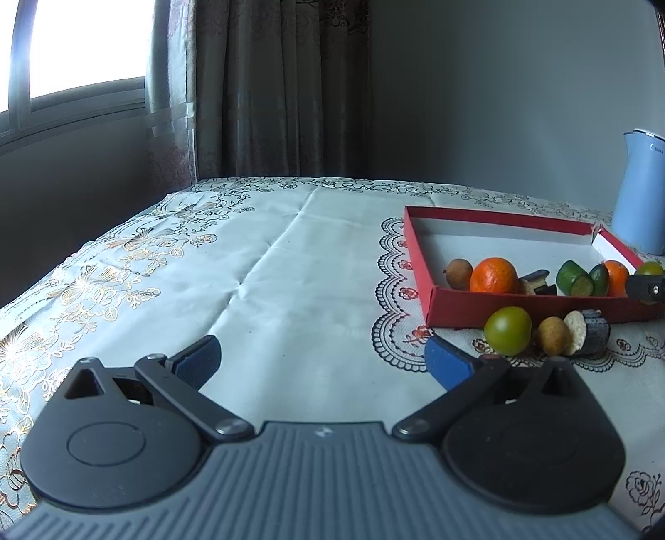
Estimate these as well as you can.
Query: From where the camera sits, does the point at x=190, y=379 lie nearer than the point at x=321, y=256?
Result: Yes.
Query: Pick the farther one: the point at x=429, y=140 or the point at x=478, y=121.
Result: The point at x=429, y=140.
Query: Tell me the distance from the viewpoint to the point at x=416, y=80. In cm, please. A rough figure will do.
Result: 105cm.
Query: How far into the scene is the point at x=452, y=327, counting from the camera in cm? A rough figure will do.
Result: 22cm.
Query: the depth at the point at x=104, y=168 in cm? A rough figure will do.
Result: 61cm.
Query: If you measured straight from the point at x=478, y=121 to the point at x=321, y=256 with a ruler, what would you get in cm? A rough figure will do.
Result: 103cm.
